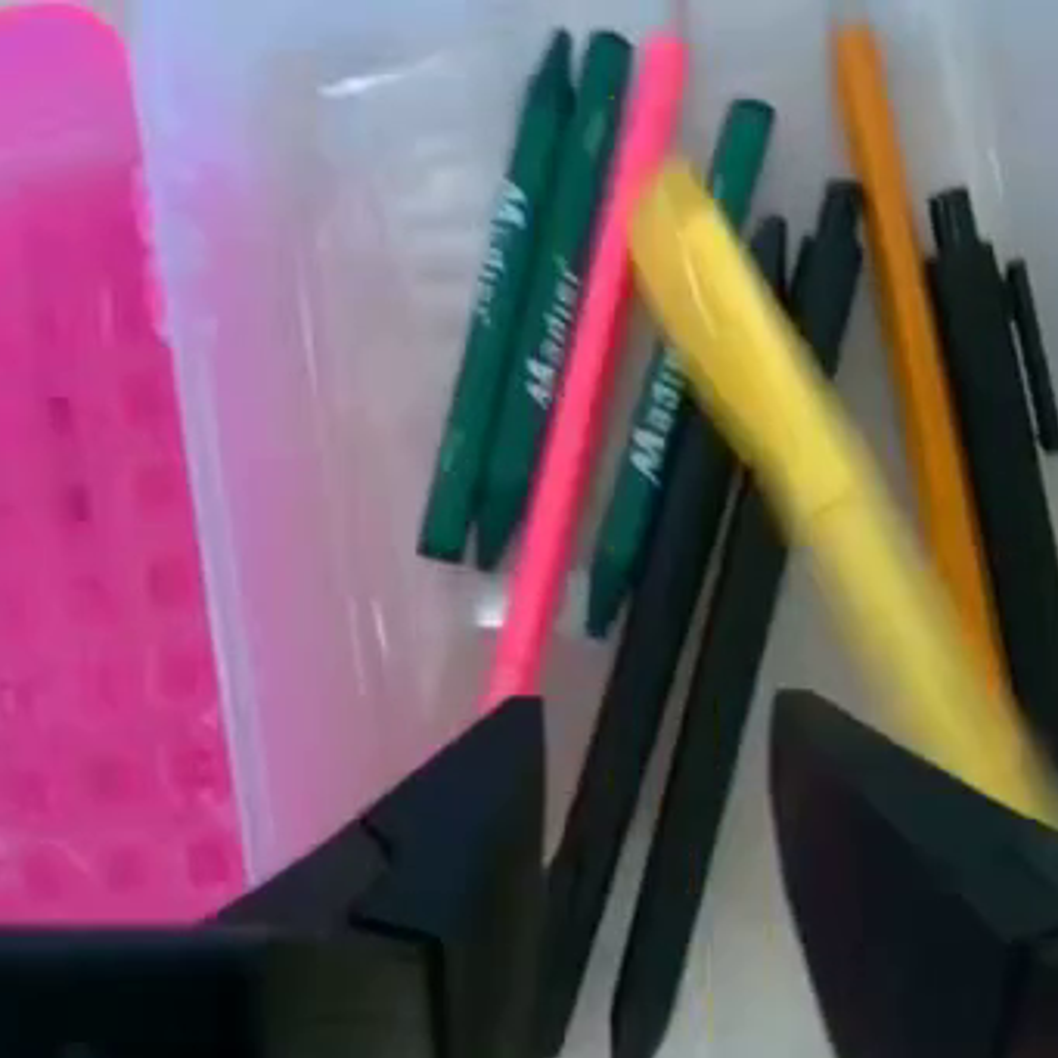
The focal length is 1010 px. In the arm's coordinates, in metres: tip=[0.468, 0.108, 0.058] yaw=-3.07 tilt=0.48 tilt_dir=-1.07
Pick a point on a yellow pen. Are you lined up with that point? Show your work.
Yellow pen: at (761, 389)
Spot straight below the gripper: (701, 718)
Gap right in the image ≈ 0.009 m
Gap up in the image ≈ 0.047 m
Image right, in the arm's axes = (cos(yaw), sin(yaw)) = (cos(-3.07), sin(-3.07)) = (-0.997, -0.072)
Image up, in the arm's axes = (-sin(yaw), cos(yaw)) = (0.072, -0.997)
Move = gap right * image right + gap up * image up = 0.009 * (-0.997, -0.072) + 0.047 * (0.072, -0.997) = (-0.006, -0.048) m
Target = tip + move = (0.468, 0.108) + (-0.006, -0.048) = (0.462, 0.060) m
Length of the move = sqrt((-0.006)^2 + (-0.048)^2) = 0.048 m
Lined up (within 0.02 m)? 0.048 >= 0.02, so no
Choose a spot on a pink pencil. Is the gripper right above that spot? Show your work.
Pink pencil: at (665, 57)
Spot straight below the gripper: (701, 718)
Gap right in the image ≈ -0.005 m
Gap up in the image ≈ 0.105 m
Image right, in the arm's axes = (cos(yaw), sin(yaw)) = (cos(-3.07), sin(-3.07)) = (-0.997, -0.072)
Image up, in the arm's axes = (-sin(yaw), cos(yaw)) = (0.072, -0.997)
Move = gap right * image right + gap up * image up = -0.005 * (-0.997, -0.072) + 0.105 * (0.072, -0.997) = (0.013, -0.104) m
Target = tip + move = (0.468, 0.108) + (0.013, -0.104) = (0.481, 0.004) m
Length of the move = sqrt(0.013^2 + (-0.104)^2) = 0.105 m
Lined up (within 0.02 m)? 0.105 >= 0.02, so no
